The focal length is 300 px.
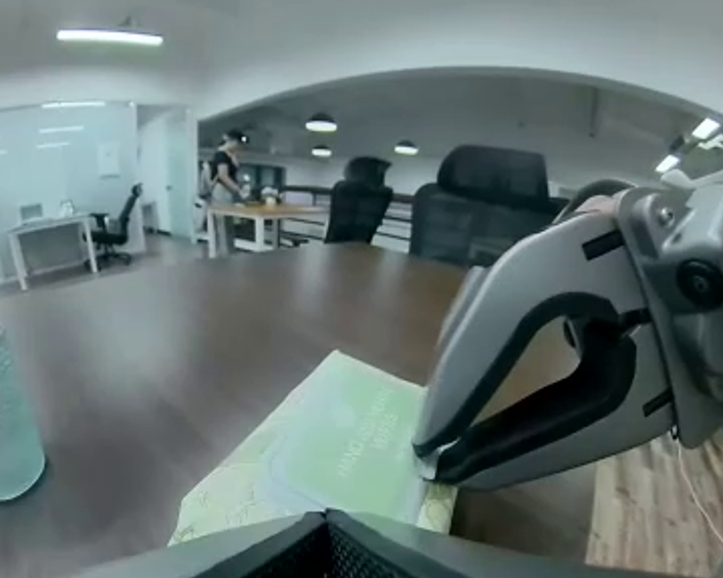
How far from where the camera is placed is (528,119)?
12.006 ft

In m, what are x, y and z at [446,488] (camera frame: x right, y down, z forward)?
(0.041, 0.087, 0.116)

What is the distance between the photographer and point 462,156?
101.5cm

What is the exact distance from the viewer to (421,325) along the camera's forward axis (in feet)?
1.503

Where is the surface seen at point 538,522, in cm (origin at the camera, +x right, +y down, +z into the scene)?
(12.8, 14.8, 15.6)

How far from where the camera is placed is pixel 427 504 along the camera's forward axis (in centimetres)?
10.8

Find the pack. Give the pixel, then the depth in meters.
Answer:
(323,442), 0.130 meters

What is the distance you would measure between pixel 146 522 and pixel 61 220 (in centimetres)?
449.5

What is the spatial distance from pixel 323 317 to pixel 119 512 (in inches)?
13.43

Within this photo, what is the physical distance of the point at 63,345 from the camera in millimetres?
256

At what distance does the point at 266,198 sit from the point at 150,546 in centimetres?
364.4

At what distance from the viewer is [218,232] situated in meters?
3.338

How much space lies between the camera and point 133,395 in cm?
20.6

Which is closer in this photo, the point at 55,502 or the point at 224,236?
the point at 55,502

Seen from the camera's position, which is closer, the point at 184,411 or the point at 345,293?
the point at 184,411

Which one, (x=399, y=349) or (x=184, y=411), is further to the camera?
(x=399, y=349)

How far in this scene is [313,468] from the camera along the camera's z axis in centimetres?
12.1

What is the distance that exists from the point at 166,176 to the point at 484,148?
552.5 cm
